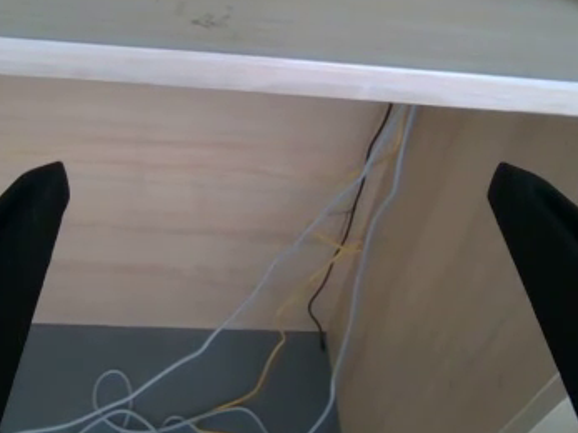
Input: depth of the point at 57,280
Output: I'd say 40.7 inches.
Input: Depth of the point at 97,260 from the viewer?
Output: Somewhere near 39.4 inches.
Input: What's the length of the vector from the point at 122,300 to the point at 495,265?
Output: About 30.2 inches.
Input: The point at 122,300 — depth?
Output: Estimated at 43.3 inches.
